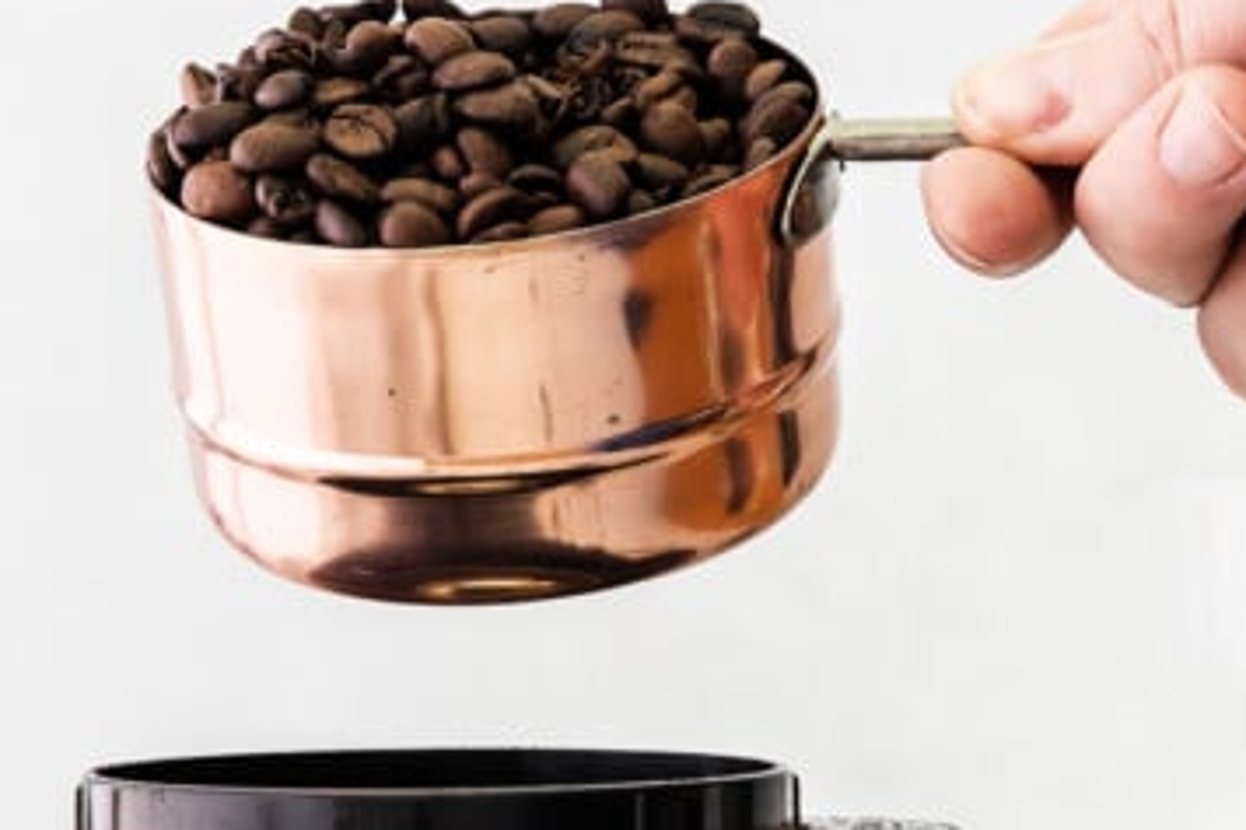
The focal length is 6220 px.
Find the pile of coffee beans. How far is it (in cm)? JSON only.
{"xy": [477, 117], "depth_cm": 63.1}
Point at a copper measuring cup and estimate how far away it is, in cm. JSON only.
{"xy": [523, 383], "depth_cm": 62.3}
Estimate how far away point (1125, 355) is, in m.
0.908
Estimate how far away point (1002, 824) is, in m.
0.915
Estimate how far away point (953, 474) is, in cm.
91.1
